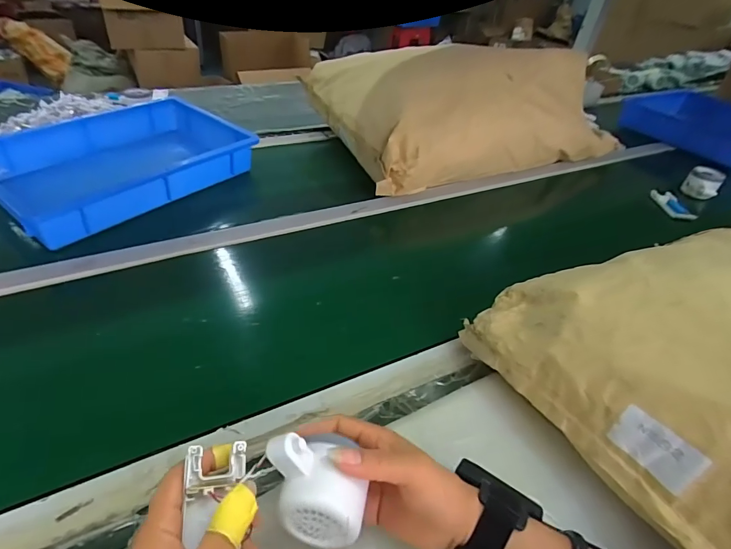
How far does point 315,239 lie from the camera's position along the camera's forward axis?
81.2cm

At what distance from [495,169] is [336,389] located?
2.072 ft

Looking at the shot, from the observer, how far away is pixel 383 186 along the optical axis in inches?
29.27

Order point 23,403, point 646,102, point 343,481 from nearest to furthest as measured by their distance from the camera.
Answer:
point 343,481
point 23,403
point 646,102

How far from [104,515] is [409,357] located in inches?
13.31

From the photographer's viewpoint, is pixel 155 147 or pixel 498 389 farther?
pixel 155 147

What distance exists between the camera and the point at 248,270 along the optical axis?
0.825m

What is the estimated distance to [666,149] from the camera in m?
1.179

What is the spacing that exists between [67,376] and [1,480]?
16.1 cm

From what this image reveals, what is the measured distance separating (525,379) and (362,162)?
543 mm

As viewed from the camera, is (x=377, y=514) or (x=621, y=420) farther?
(x=621, y=420)

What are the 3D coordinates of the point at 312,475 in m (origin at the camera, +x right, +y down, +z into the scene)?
(-0.036, 0.133, 0.271)

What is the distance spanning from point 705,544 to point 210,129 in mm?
955

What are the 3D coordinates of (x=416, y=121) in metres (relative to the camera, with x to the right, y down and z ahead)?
(0.087, -0.272, 0.744)

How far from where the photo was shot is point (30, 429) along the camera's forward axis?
1.970 feet

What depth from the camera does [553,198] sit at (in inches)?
41.44

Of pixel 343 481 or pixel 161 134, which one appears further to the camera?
pixel 161 134

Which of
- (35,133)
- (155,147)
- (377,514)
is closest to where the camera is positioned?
(377,514)

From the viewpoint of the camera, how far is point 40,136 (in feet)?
2.311

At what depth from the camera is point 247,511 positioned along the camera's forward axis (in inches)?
9.77

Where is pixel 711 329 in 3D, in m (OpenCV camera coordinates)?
(0.279, 0.044, 0.362)

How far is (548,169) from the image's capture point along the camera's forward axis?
996 millimetres

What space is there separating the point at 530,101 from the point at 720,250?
1.733 feet
